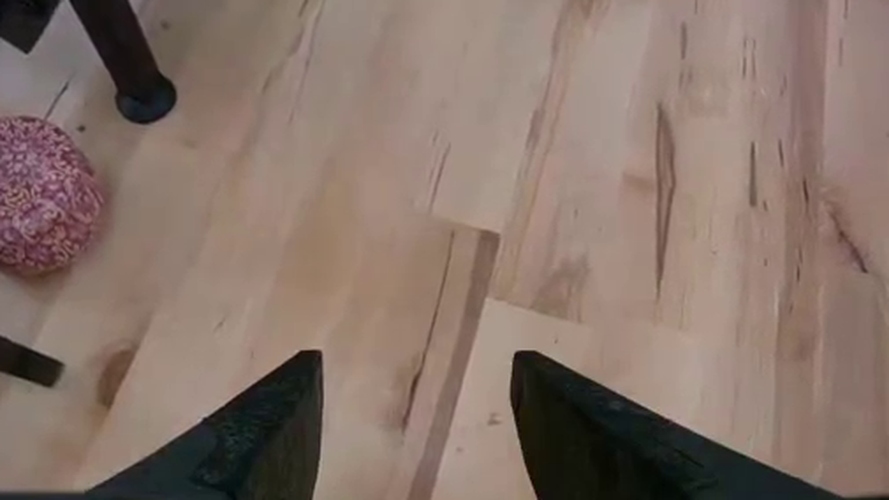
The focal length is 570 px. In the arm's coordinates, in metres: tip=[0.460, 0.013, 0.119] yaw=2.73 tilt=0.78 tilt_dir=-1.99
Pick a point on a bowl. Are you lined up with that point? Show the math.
Bowl: pixel (11, 194)
Spot straight below the gripper: (397, 458)
Offset right in the image ≈ -0.148 m
Offset up in the image ≈ 0.092 m
Image right, in the arm's axes = (cos(yaw), sin(yaw)) = (cos(2.73), sin(2.73)) = (-0.916, 0.400)
Image up, in the arm's axes = (-sin(yaw), cos(yaw)) = (-0.400, -0.916)
Move = offset right × image right + offset up × image up = -0.148 × (-0.916, 0.400) + 0.092 × (-0.400, -0.916) = (0.099, -0.143) m
Goal = tip + move = (0.460, 0.013) + (0.099, -0.143) = (0.559, -0.130) m
Distance to move = √(0.099² + (-0.143)²) = 0.174 m
Lined up (within 0.02 m)? 0.174 ≥ 0.02, so no
